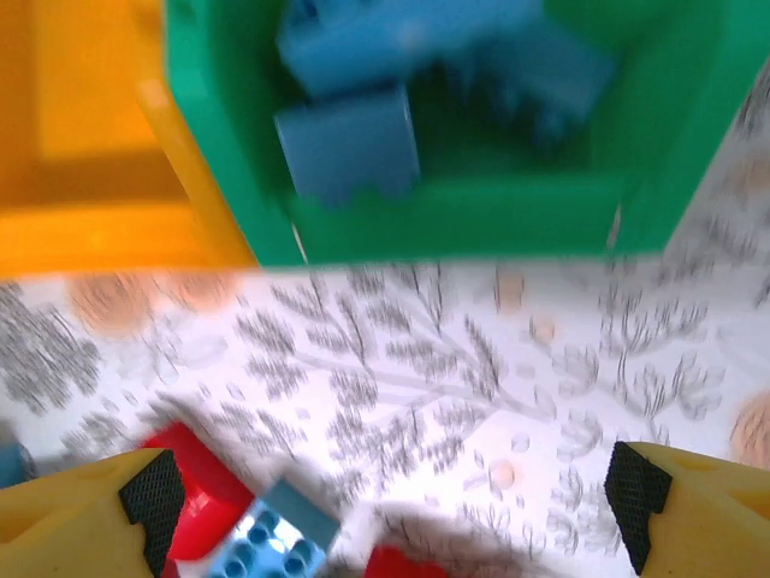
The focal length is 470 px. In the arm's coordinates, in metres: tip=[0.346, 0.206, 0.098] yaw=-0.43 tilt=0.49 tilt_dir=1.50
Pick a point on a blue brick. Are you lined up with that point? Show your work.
Blue brick: at (341, 47)
Where the gripper would land: (432, 387)
Gap right in the image ≈ -0.015 m
Gap up in the image ≈ 0.098 m
Image right, in the arm's axes = (cos(yaw), sin(yaw)) = (cos(-0.43), sin(-0.43)) = (0.909, -0.417)
Image up, in the arm's axes = (-sin(yaw), cos(yaw)) = (0.417, 0.909)
Move = gap right × image right + gap up × image up = -0.015 × (0.909, -0.417) + 0.098 × (0.417, 0.909) = (0.027, 0.095) m
Target = tip + move = (0.346, 0.206) + (0.027, 0.095) = (0.373, 0.301) m
Length of the move = √(0.027² + 0.095²) = 0.099 m
Lined up (within 0.02 m)? 0.099 ≥ 0.02, so no
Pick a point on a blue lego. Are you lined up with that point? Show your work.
Blue lego: at (345, 145)
Where the gripper would land: (432, 387)
Gap right in the image ≈ -0.013 m
Gap up in the image ≈ 0.071 m
Image right, in the arm's axes = (cos(yaw), sin(yaw)) = (cos(-0.43), sin(-0.43)) = (0.909, -0.417)
Image up, in the arm's axes = (-sin(yaw), cos(yaw)) = (0.417, 0.909)
Move = gap right × image right + gap up × image up = -0.013 × (0.909, -0.417) + 0.071 × (0.417, 0.909) = (0.018, 0.070) m
Target = tip + move = (0.346, 0.206) + (0.018, 0.070) = (0.364, 0.276) m
Length of the move = √(0.018² + 0.070²) = 0.072 m
Lined up (within 0.02 m)? 0.072 ≥ 0.02, so no
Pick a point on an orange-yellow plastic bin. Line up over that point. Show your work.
Orange-yellow plastic bin: at (78, 141)
Where the gripper would land: (432, 387)
Gap right in the image ≈ -0.143 m
Gap up in the image ≈ 0.101 m
Image right, in the arm's axes = (cos(yaw), sin(yaw)) = (cos(-0.43), sin(-0.43)) = (0.909, -0.417)
Image up, in the arm's axes = (-sin(yaw), cos(yaw)) = (0.417, 0.909)
Move = gap right × image right + gap up × image up = -0.143 × (0.909, -0.417) + 0.101 × (0.417, 0.909) = (-0.088, 0.151) m
Target = tip + move = (0.346, 0.206) + (-0.088, 0.151) = (0.258, 0.357) m
Length of the move = √((-0.088)² + 0.151²) = 0.175 m
Lined up before the move (within 0.02 m)? 0.175 ≥ 0.02, so no
